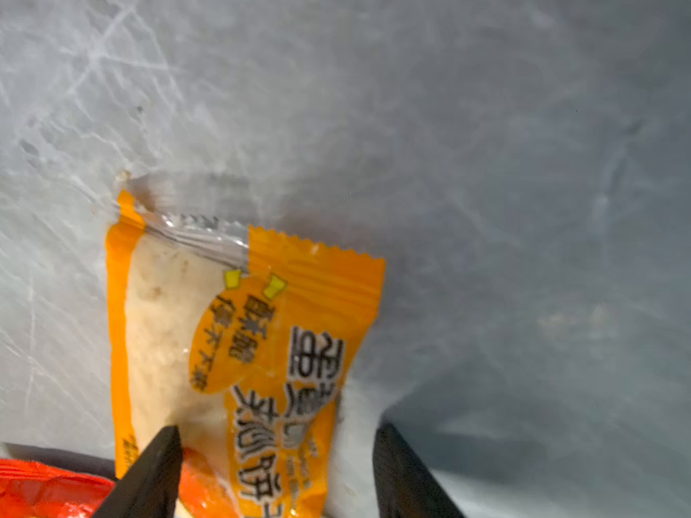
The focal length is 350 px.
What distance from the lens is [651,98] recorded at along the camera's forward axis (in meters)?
0.069

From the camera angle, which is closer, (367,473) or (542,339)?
(542,339)

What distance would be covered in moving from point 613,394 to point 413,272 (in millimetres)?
46

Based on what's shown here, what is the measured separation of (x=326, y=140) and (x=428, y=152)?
22 millimetres

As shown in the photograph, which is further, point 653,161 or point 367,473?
point 367,473

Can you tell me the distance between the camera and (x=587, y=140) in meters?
0.072

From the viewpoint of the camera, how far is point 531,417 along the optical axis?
0.303 feet

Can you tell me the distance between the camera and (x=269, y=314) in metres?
0.077

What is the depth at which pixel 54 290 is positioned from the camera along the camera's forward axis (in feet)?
0.359

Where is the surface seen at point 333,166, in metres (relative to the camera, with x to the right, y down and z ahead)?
(-0.003, -0.020, 0.080)

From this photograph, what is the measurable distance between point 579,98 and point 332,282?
5.3 cm

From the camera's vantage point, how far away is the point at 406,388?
0.096 metres

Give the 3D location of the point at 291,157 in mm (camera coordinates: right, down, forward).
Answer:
(-13, -22, 81)

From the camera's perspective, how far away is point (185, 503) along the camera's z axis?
0.326 feet

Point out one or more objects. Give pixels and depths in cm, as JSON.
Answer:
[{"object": "orange packet", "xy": [243, 351], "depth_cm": 7.9}]

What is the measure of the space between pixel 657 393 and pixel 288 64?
9.9cm

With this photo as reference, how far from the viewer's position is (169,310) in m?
0.083
